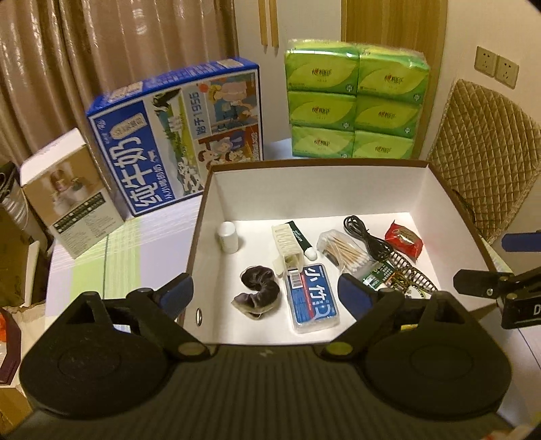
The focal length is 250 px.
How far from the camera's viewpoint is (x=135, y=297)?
0.087 metres

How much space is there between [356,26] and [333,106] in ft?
0.883

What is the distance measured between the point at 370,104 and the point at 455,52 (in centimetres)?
62.1

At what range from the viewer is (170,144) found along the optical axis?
37.5cm

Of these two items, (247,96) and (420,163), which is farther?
(247,96)

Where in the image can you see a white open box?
(304, 190)

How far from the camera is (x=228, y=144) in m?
0.423

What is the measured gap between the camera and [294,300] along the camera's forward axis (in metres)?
0.289

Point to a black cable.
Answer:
(367,239)

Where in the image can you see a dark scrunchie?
(259, 293)

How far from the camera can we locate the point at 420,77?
1.106 ft

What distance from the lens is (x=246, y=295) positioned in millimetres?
293

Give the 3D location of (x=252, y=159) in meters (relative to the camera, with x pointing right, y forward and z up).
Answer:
(-0.030, 0.468, 0.105)

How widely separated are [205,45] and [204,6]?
0.215m

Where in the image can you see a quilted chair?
(487,152)

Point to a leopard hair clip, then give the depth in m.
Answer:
(409,278), 0.318 m

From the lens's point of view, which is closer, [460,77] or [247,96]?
[247,96]

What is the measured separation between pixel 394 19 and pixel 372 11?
0.090 m

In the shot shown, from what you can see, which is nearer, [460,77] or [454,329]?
[454,329]

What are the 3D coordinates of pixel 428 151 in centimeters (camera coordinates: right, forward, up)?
(65.1, 85.2, 25.6)

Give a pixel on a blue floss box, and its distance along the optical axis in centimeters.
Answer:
[311, 300], 28.8 centimeters

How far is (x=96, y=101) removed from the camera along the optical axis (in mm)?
310

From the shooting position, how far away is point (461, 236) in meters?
0.264
